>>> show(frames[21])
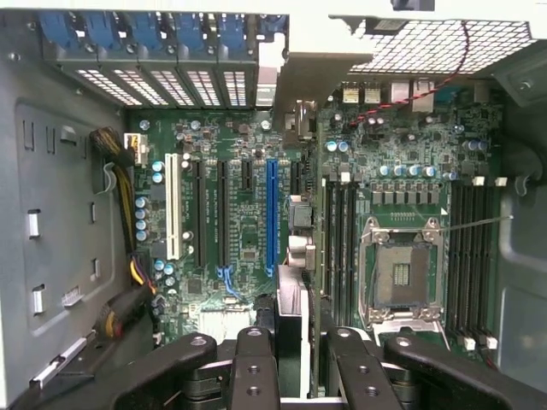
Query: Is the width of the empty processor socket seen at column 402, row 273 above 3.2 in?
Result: No.
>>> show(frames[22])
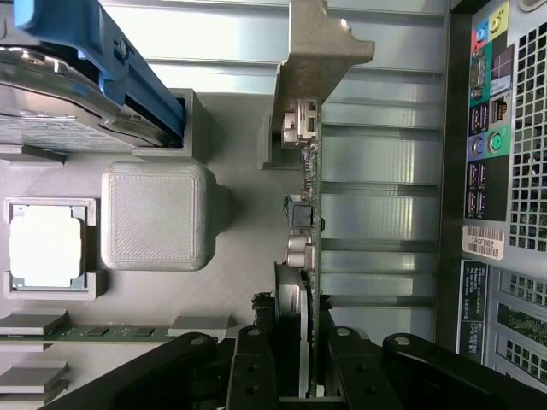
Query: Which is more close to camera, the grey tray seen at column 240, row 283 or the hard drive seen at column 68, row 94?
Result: The hard drive.
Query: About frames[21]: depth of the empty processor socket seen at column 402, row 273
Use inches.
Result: About 11.8 in.
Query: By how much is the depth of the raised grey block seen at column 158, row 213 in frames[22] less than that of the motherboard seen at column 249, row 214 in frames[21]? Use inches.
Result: 7.9 in.
